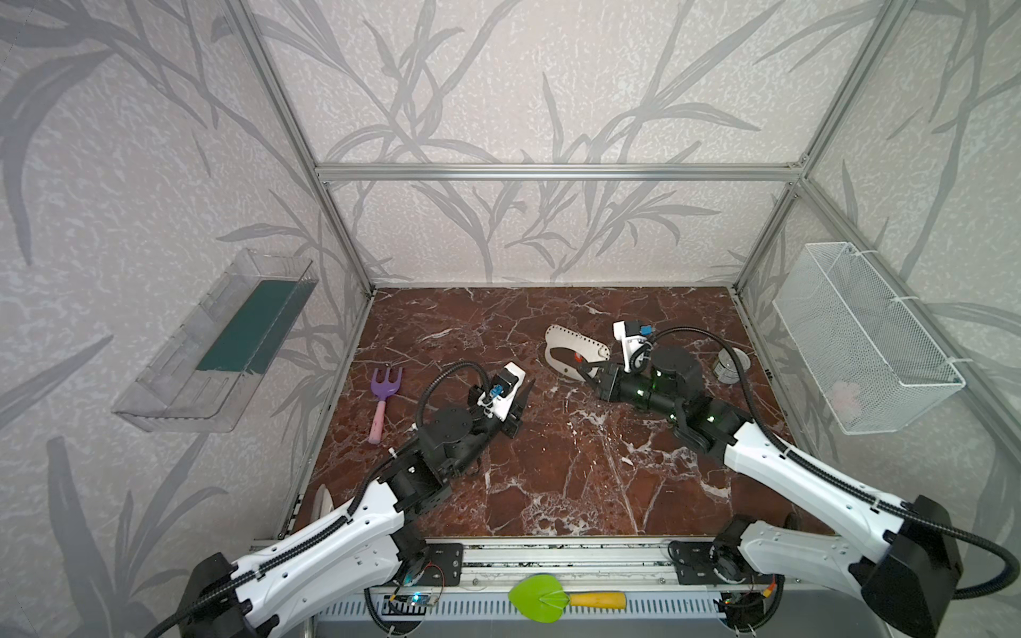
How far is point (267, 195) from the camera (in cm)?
82.7
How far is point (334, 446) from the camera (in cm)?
90.8
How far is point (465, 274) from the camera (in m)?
1.252
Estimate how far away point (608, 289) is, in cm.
123.8
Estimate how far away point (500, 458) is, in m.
0.894
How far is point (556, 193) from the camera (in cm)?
104.3
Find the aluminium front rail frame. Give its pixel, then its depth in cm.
(479, 562), 76.8 cm
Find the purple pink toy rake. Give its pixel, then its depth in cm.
(387, 387), 99.2 cm
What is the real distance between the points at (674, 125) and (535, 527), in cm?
93.9
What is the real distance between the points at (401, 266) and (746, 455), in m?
1.047
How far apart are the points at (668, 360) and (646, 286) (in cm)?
72.9
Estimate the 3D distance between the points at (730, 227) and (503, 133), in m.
0.689
